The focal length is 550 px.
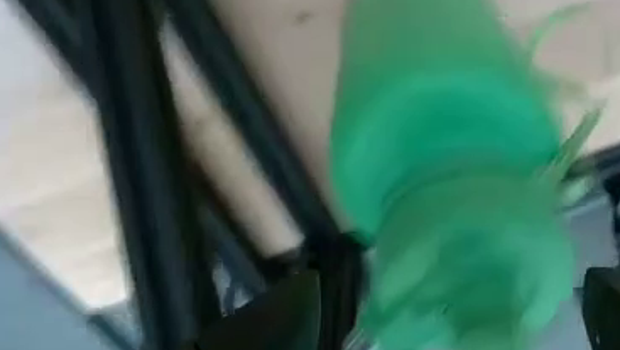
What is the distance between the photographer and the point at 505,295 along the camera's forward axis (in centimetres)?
12.3

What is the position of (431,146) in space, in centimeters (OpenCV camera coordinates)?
(3.4, -0.8, 15.2)

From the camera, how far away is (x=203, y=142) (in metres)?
0.325

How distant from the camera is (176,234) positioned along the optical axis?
7.51 inches

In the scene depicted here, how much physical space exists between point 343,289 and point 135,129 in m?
0.144

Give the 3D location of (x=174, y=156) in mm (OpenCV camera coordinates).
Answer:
(-46, -6, 200)

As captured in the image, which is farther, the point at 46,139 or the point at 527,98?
the point at 46,139

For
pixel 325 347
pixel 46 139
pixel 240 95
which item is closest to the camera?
pixel 325 347

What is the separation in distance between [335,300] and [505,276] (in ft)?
0.550

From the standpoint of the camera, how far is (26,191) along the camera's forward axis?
36.7cm

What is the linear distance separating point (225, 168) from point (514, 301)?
0.235 meters

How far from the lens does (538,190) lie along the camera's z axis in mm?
131

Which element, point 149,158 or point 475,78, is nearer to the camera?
point 475,78

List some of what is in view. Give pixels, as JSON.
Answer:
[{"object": "green bottle", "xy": [446, 203]}]

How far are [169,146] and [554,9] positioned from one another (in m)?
0.198

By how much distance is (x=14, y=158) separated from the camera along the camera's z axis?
13.74 inches

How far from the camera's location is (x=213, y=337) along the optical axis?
3.05 inches

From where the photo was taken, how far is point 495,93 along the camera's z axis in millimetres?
147
